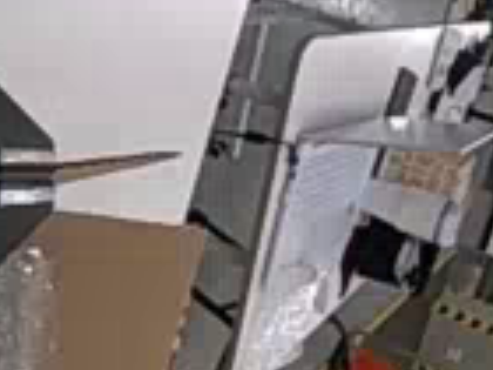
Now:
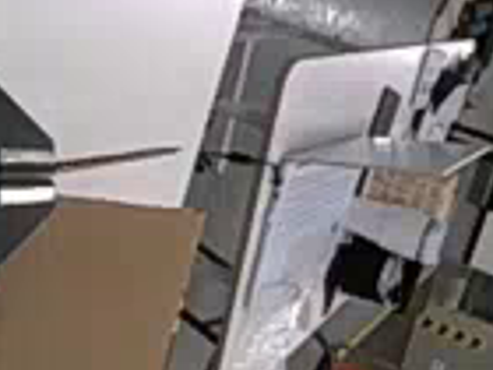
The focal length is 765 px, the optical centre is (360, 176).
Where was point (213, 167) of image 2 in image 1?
[227, 149]
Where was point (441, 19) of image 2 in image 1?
[458, 3]
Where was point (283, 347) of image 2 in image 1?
[300, 329]
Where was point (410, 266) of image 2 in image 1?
[427, 248]
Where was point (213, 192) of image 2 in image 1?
[226, 174]
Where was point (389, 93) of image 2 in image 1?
[405, 74]
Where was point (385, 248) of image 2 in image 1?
[402, 230]
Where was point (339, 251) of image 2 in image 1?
[356, 234]
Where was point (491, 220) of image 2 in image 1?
out of view
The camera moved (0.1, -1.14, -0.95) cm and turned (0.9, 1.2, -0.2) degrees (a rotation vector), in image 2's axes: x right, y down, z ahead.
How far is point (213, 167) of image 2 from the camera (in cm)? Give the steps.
Match in image 1: (227, 149)
Lens distortion: small
With the camera's turn undone = (227, 149) rotated by (-0.9, -1.2, 0.2) degrees = (211, 160)
Disparity in y = 160 - 167 = -7 px, too small to triangulate
Depth by eye: about 244.1 cm
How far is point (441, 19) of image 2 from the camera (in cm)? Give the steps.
Match in image 1: (458, 3)
Lens distortion: small
With the camera's turn undone = (458, 3) rotated by (-0.9, -1.2, 0.2) degrees = (442, 16)
Disparity in y = 16 - 19 = -3 px, too small to triangulate
Depth by eye: about 452.3 cm
